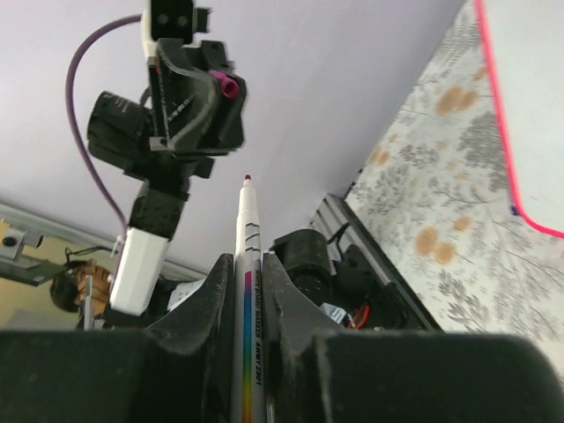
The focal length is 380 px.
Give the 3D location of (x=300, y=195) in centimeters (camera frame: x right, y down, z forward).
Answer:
(3.9, -3.5, 83.8)

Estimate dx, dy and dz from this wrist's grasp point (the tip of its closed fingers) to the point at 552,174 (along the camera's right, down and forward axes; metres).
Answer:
(0.221, -0.048, 0.161)

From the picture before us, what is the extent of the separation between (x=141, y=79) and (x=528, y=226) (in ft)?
2.108

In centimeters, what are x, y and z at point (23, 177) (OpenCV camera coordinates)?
(-52.5, -6.9, 72.8)

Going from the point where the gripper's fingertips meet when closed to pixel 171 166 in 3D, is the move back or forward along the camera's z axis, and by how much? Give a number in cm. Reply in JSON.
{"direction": "forward", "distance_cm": 24.9}

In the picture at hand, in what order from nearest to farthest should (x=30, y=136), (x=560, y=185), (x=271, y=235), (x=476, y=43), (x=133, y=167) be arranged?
(x=560, y=185) < (x=133, y=167) < (x=476, y=43) < (x=30, y=136) < (x=271, y=235)

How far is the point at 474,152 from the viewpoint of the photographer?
19.14 inches

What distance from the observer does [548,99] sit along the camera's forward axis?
0.286m

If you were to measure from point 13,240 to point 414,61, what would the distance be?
89.0 cm

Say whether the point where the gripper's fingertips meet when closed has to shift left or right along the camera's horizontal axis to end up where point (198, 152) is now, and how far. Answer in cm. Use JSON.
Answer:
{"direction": "left", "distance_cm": 5.7}

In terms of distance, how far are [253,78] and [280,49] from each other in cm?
7.2

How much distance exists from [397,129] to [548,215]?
0.375 meters

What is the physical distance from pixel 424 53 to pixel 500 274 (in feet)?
1.518

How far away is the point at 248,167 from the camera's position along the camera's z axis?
2.608 ft

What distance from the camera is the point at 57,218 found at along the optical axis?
77.4cm

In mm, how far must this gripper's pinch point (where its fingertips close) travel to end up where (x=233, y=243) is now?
723

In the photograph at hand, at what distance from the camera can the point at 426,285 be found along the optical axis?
471mm

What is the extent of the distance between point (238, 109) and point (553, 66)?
8.51 inches

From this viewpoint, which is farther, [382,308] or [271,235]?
[271,235]

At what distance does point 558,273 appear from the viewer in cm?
34.0

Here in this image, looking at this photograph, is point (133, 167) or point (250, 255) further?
point (133, 167)

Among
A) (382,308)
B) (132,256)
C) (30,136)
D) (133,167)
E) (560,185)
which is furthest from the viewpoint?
(30,136)

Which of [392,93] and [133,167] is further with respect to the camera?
[392,93]

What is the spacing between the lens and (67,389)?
29 millimetres

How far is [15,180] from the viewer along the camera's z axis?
72.8 centimetres

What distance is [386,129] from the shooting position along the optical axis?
2.376 feet

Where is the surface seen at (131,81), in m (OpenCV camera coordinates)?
(-0.281, -0.243, 0.692)
